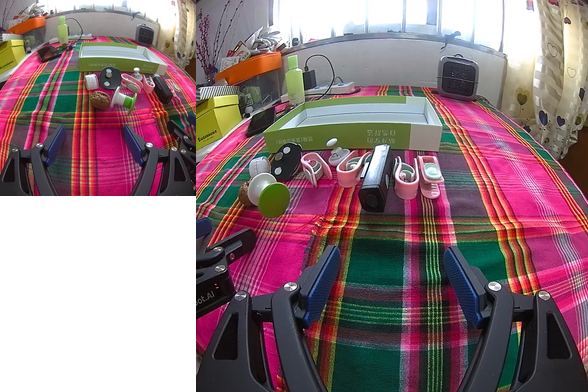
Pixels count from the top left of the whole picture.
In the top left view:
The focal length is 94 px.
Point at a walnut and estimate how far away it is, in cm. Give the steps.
Location: (100, 100)
Edges: (90, 96), (110, 103)
Apparent size = √((110 - 90)² + (103 - 96)²) = 21 px
Real size ≈ 3.0 cm
Depth = focal length × real size / apparent size = 94 × 3.0 / 21 = 13.4 cm
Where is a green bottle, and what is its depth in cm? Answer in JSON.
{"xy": [63, 32], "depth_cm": 32.9}
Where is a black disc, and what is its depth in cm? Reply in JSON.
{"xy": [110, 78], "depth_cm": 16.7}
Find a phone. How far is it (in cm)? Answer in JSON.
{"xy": [48, 53], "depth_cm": 28.9}
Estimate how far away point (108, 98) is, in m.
0.131
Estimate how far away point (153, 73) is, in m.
0.210
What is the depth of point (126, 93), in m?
0.165
